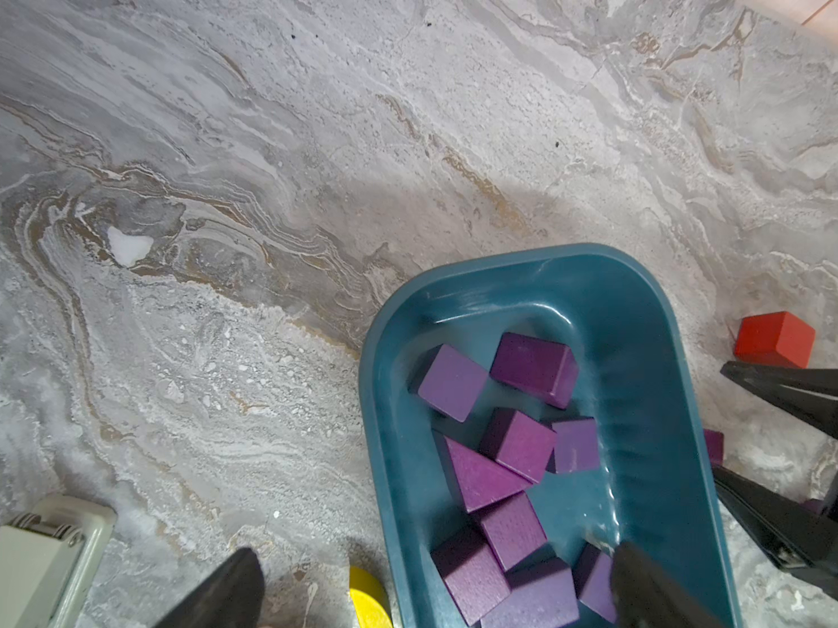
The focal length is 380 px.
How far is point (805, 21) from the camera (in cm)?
34.1
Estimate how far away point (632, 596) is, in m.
0.083
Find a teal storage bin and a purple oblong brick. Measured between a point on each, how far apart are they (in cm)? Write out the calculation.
Teal storage bin: at (575, 295), depth ≈ 23.2 cm
Purple oblong brick: at (533, 365), depth ≈ 22.8 cm
Offset across the image ≈ 4.8 cm
Depth offset = 23.2 − 22.8 = 0.4 cm
Straight-line distance = √(offset across the image² + depth offset²) = √(4.8² + 0.4²) = 4.8 cm
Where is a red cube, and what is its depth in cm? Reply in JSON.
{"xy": [774, 340], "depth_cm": 25.8}
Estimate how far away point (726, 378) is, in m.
0.279
